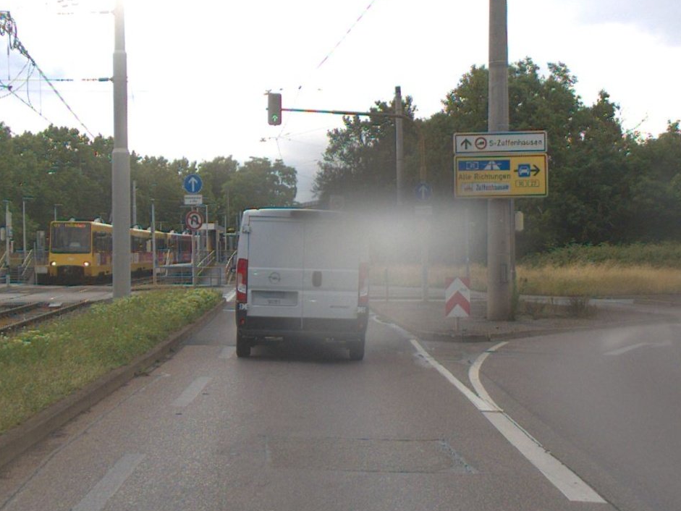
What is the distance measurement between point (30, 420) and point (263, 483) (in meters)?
2.66

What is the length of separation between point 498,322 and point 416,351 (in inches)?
270

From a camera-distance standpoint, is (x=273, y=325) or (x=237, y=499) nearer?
(x=237, y=499)

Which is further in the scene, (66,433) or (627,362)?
(627,362)

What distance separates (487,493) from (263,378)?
707 centimetres

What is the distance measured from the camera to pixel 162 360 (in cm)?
1664

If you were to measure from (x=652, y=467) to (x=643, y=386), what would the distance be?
600 cm

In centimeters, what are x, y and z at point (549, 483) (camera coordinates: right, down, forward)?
(143, 149, 802)

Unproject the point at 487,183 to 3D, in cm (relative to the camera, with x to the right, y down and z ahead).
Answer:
(355, -167, 2844)

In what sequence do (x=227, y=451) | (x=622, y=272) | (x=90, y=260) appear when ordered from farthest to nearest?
(x=90, y=260)
(x=622, y=272)
(x=227, y=451)

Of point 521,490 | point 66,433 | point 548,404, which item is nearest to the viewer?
point 521,490

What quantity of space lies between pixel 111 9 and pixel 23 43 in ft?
9.29

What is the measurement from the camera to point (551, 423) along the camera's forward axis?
11.0m

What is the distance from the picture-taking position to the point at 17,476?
25.9 ft

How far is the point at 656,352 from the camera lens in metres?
20.4

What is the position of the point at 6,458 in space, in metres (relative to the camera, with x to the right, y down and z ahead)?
(-2.39, 1.39, 8.31)

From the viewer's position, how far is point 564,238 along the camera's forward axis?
7119cm

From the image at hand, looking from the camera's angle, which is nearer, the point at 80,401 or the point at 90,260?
the point at 80,401

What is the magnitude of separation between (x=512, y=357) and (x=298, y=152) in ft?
146

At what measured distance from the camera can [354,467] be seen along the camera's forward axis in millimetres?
8483

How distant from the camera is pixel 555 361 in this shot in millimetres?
17984

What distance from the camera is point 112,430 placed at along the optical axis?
33.1 feet

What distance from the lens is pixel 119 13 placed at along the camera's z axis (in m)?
29.9
